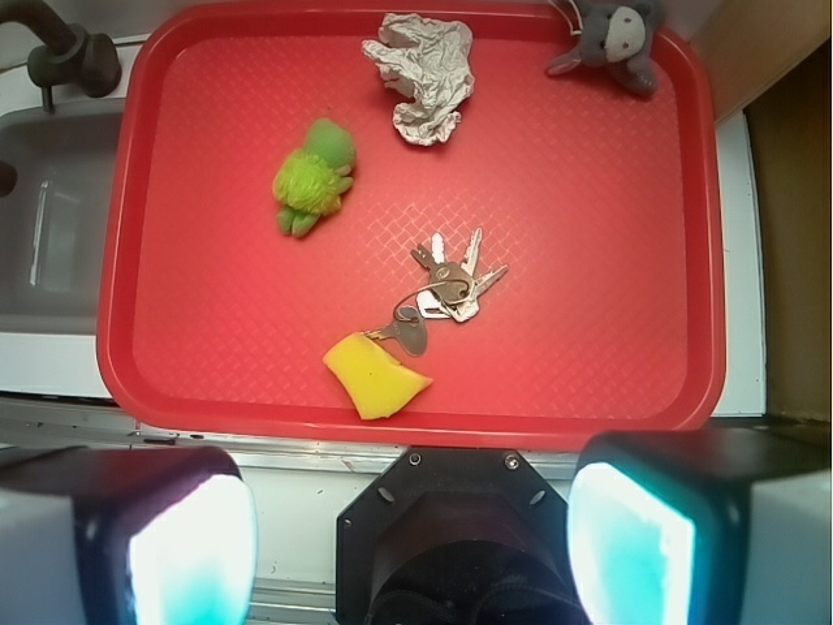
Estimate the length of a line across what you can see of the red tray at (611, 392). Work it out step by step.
Real size ~ 43.2 cm
Opposite edges: (113, 207), (720, 236)
Size in the image = sqrt((720 - 113)**2 + (236 - 207)**2) = 608 px
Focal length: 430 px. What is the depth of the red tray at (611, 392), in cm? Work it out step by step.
Distance = focal length * real size / size in the image = 430 * 43.2 / 608 = 30.6 cm
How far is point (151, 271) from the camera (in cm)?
30.5
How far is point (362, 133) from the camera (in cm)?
31.1
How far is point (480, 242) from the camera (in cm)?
29.9
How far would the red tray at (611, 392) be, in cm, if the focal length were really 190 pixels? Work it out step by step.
Distance = focal length * real size / size in the image = 190 * 43.2 / 608 = 13.5 cm
